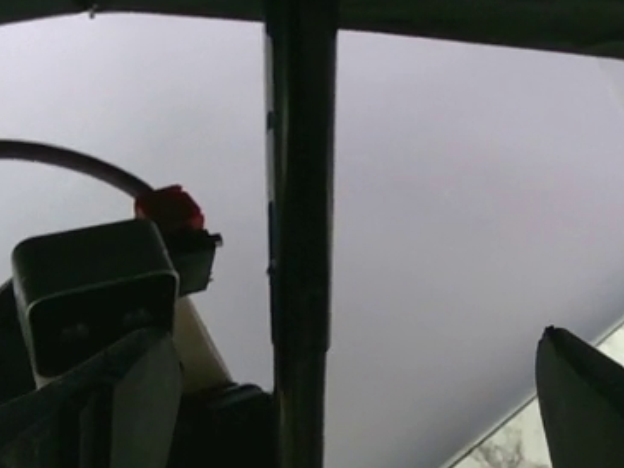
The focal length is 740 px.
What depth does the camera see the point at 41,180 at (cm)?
73.6 cm
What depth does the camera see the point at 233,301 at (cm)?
81.7 cm
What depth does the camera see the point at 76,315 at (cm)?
21.3 cm
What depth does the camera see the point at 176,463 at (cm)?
21.7 cm
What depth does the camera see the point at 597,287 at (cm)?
92.1 cm
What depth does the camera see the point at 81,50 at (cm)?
73.2 cm
